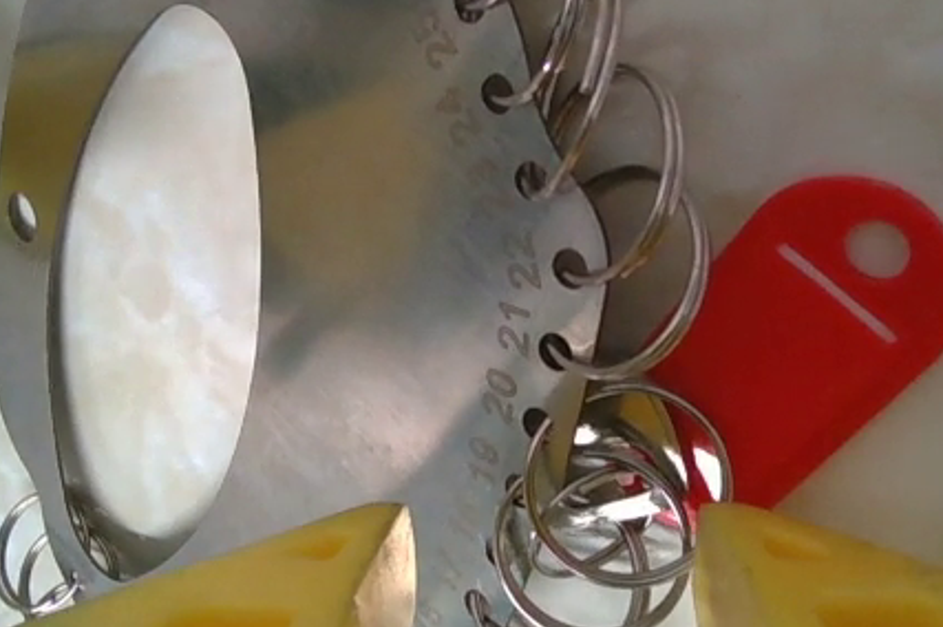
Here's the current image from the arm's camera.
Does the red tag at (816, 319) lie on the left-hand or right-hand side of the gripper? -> Right
